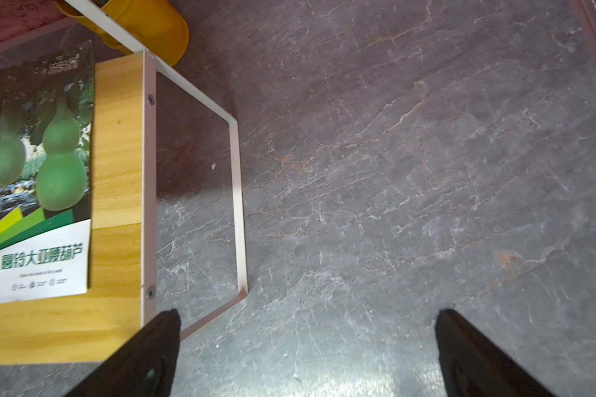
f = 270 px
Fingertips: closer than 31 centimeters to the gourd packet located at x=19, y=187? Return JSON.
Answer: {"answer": true}
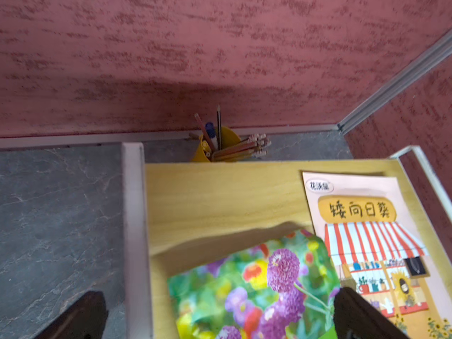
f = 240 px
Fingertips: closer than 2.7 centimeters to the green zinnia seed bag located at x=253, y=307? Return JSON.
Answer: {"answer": false}
